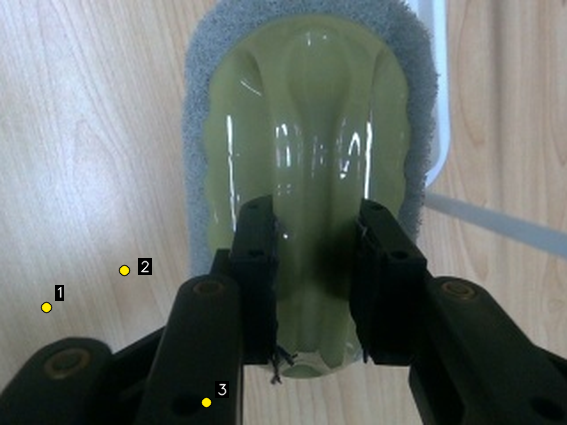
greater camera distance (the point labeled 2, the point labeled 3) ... point labeled 2
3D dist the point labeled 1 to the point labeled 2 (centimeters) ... 4.7
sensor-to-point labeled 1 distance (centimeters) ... 20.9
